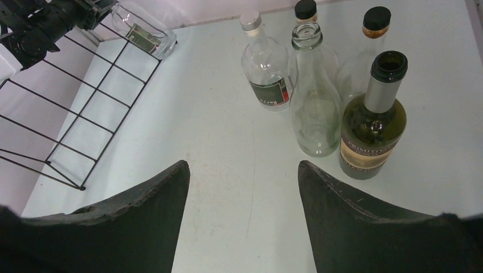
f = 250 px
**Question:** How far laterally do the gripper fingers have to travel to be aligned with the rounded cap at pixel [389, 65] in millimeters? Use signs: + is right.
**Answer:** +131

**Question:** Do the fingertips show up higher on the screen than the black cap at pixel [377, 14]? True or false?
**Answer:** false

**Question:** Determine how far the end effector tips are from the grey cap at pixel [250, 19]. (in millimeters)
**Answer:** 304

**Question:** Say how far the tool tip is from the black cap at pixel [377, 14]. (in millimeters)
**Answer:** 259

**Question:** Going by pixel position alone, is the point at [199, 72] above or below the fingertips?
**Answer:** above

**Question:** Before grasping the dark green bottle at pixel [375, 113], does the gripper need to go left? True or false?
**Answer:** false

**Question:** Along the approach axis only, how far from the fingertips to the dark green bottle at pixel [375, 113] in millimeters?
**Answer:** 114

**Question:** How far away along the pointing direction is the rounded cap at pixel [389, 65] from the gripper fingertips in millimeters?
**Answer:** 105

